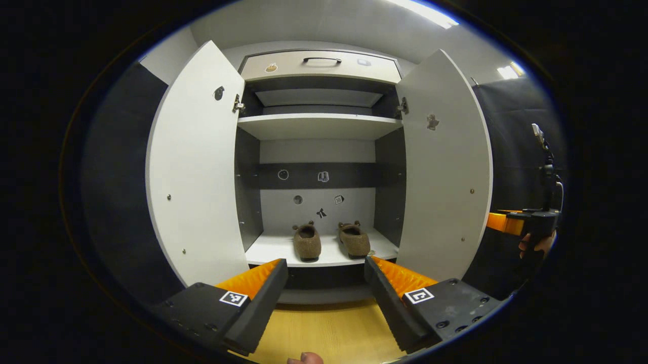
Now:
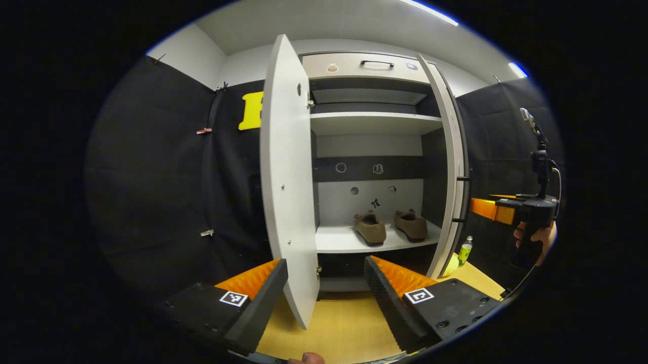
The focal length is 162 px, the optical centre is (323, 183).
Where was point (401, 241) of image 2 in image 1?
[339, 257]
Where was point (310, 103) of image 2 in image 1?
[238, 106]
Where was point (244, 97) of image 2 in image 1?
hidden
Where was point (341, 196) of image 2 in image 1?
[284, 205]
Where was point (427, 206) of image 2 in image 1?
[379, 217]
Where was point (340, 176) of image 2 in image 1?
[283, 183]
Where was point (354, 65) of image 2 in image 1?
[296, 64]
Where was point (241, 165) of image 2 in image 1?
hidden
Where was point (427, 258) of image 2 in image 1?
hidden
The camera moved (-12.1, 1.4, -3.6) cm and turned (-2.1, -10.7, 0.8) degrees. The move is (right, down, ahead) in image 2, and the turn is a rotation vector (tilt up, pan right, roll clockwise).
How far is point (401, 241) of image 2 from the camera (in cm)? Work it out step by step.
Same point in image 1: (339, 257)
Lens distortion: too large to triangulate
Depth by eye ~ 45.1 cm
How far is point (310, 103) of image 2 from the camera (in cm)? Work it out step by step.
Same point in image 1: (238, 106)
Lens distortion: too large to triangulate
Depth by eye ~ 41.6 cm
